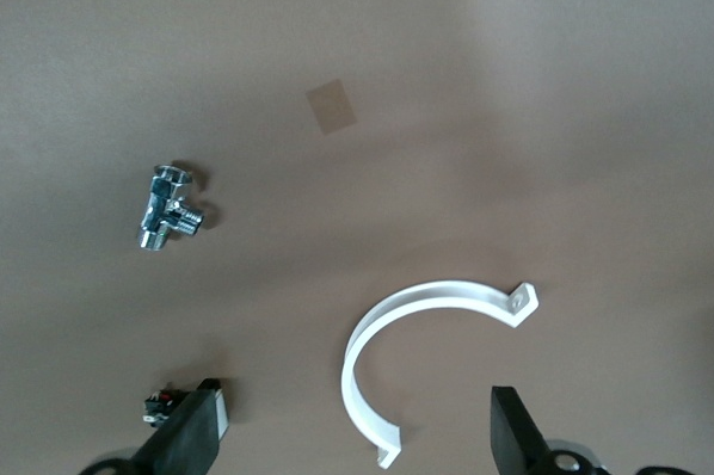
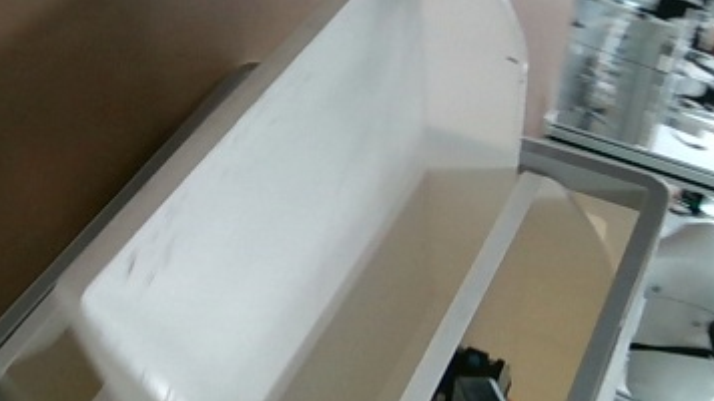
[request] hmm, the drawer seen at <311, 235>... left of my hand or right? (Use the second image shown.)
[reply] I'd say right.
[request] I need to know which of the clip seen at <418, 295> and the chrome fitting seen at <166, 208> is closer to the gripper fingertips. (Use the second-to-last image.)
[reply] The clip.
